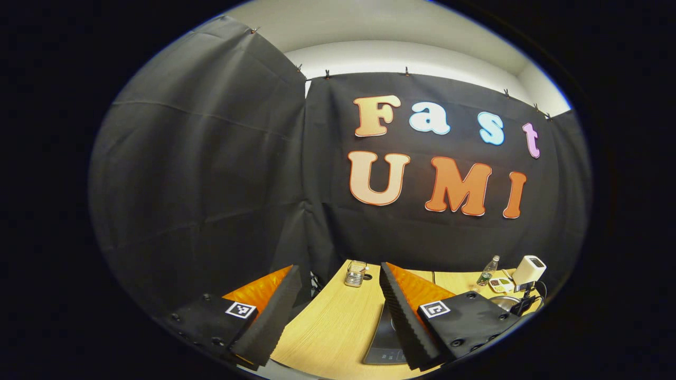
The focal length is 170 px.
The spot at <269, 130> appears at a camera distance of 679 millimeters.
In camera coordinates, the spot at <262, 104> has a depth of 608 millimeters.
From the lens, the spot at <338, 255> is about 1067 millimeters away.
